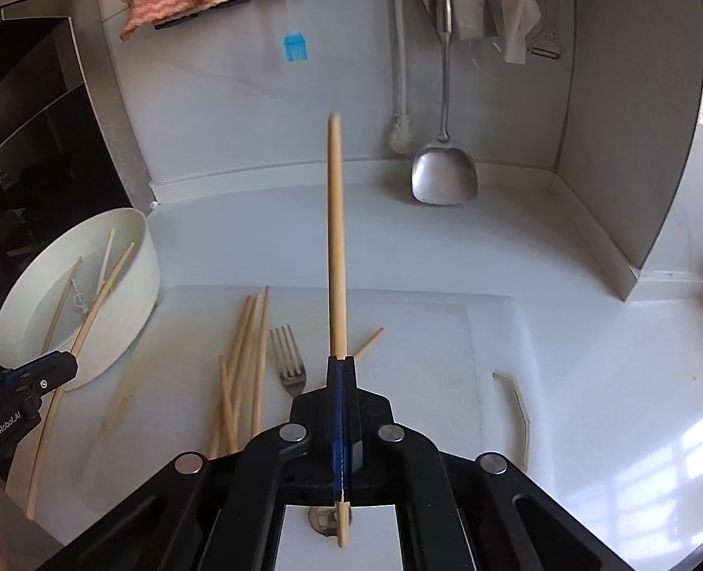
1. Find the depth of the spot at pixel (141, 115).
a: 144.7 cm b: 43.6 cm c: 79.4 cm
b: 43.6 cm
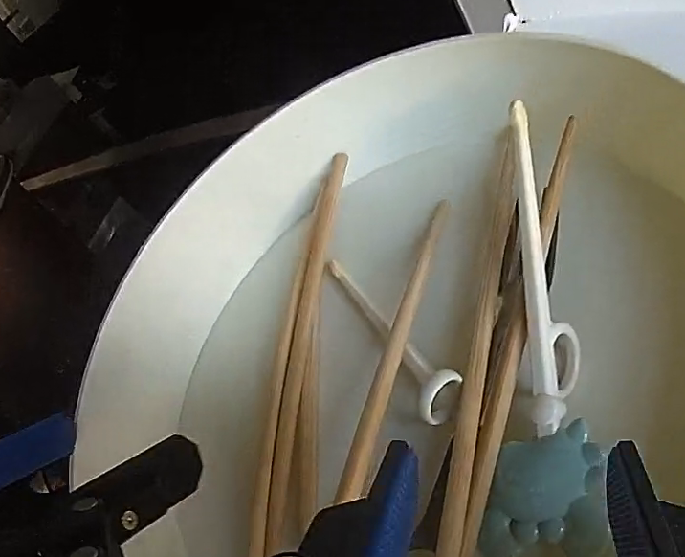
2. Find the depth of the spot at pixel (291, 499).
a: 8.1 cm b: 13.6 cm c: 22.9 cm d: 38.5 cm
c: 22.9 cm
